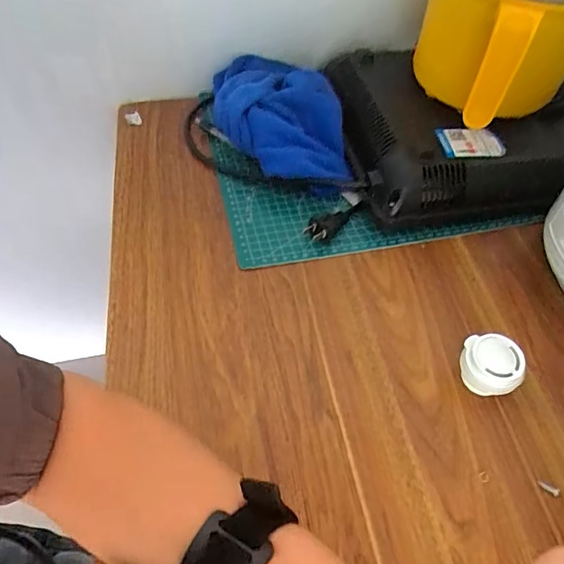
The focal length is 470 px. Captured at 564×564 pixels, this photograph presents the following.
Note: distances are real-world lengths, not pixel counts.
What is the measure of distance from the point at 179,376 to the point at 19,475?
14.1 cm

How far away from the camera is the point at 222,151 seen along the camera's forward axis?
1.812ft

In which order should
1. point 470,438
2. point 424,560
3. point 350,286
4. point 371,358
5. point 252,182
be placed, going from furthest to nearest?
point 252,182
point 350,286
point 371,358
point 470,438
point 424,560

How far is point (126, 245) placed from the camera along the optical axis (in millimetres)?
461

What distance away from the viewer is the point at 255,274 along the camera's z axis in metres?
0.445

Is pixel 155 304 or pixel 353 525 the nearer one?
pixel 353 525

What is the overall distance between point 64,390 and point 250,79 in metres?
0.418

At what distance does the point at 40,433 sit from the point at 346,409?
0.212m

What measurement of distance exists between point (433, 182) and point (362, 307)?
0.491 feet

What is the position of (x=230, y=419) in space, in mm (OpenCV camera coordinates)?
(-39, 104, 359)

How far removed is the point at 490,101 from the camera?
44.1 centimetres

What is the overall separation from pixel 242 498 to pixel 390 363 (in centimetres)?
19.2

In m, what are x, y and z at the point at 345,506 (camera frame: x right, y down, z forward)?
(0.044, 0.154, 0.326)

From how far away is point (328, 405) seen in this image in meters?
0.368

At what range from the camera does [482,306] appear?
0.429 m

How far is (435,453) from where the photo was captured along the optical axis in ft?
1.144

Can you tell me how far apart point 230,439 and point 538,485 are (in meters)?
0.223

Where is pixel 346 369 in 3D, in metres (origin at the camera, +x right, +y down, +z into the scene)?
(0.053, 0.072, 0.388)

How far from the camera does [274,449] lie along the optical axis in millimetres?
347

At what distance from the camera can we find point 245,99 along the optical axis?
0.526m

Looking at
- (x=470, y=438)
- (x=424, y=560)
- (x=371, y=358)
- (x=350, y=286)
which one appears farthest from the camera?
(x=350, y=286)

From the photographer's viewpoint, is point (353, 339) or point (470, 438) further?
point (353, 339)
